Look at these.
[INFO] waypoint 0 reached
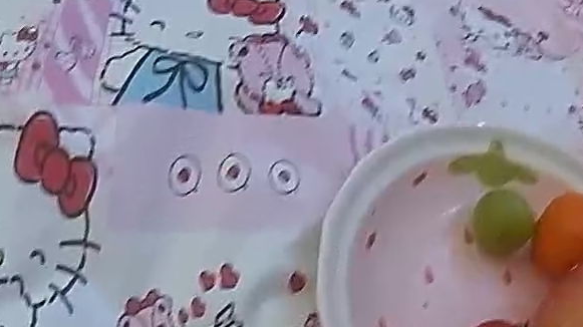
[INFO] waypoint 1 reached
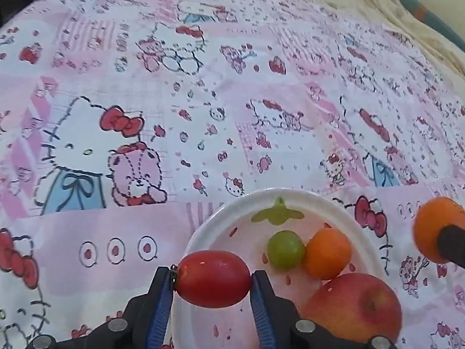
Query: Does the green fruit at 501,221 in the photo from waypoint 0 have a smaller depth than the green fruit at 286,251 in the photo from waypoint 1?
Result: No.
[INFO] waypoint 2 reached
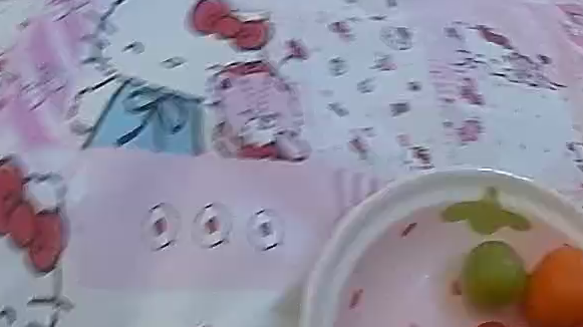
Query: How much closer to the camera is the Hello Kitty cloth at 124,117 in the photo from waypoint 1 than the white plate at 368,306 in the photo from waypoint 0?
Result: 4.1 cm.
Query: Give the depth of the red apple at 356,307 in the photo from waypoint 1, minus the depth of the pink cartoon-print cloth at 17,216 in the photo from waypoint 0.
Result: -9.9 cm.
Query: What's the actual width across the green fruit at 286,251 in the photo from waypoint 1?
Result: 3.2 cm.
